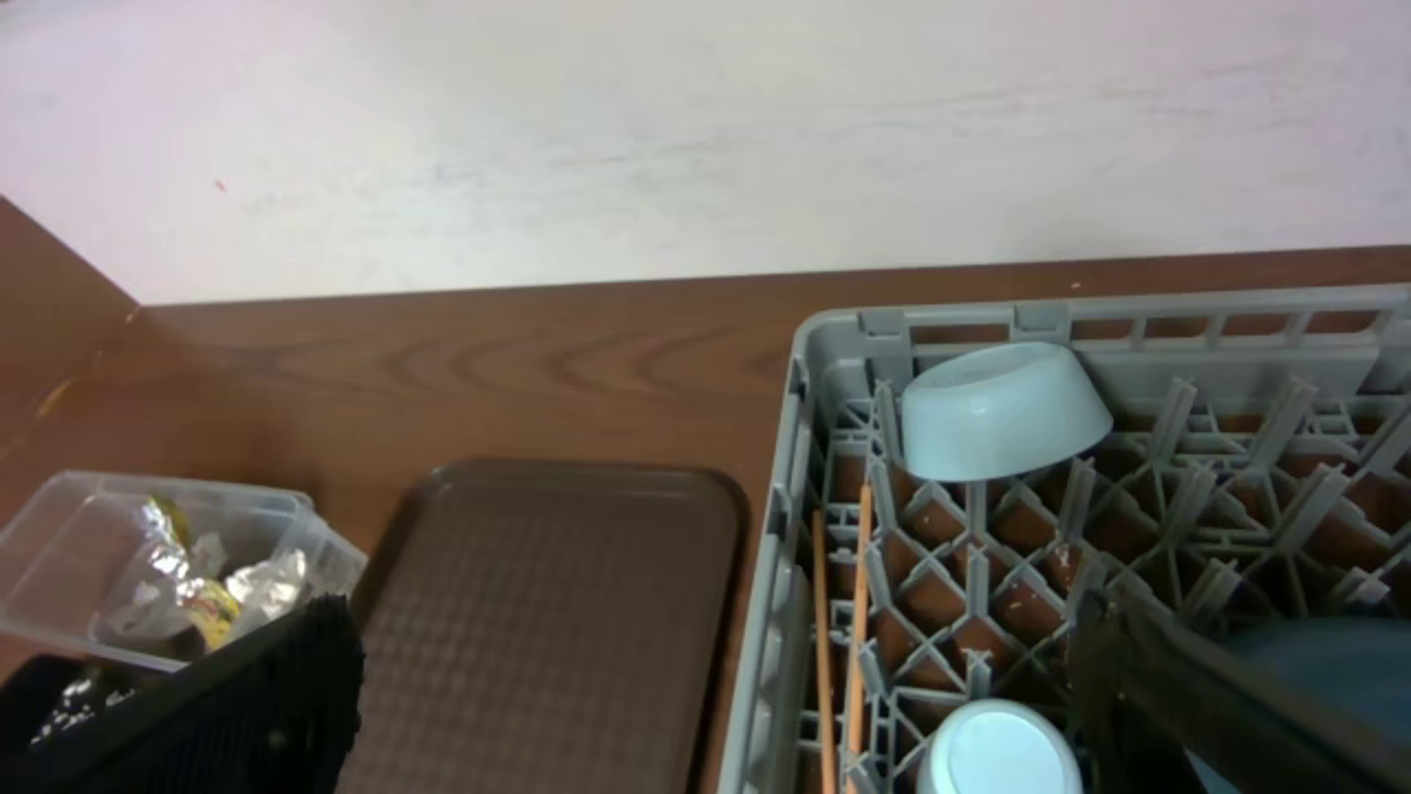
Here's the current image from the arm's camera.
Question: distance camera the bowl near (1006, 415)
[centimeters] Roughly is fine.
Answer: Roughly 38 centimetres.

Question: The bowl near (1006, 415) width, in centimeters? Roughly is fine.
Answer: Roughly 10 centimetres.

